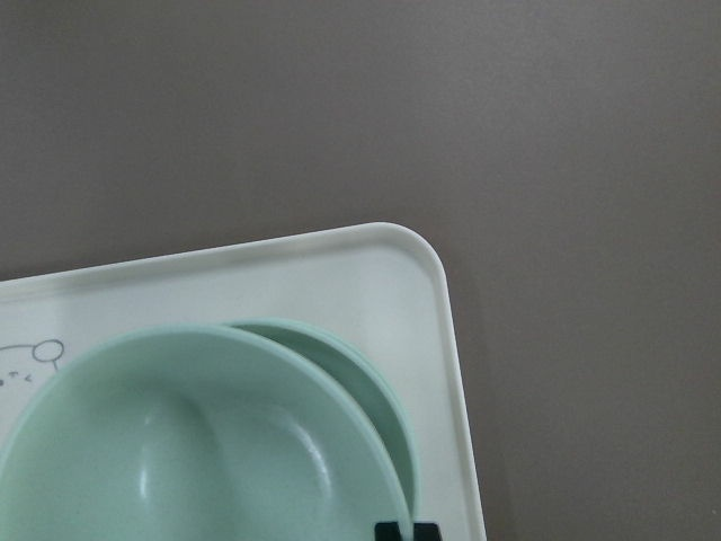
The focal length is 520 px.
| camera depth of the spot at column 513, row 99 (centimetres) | 27.8 |
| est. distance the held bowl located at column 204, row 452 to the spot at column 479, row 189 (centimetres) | 18.5 |
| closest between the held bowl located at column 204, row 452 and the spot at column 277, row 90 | held bowl located at column 204, row 452 |
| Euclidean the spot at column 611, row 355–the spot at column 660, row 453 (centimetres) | 5.3 |
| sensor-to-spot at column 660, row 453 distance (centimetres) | 25.8 |
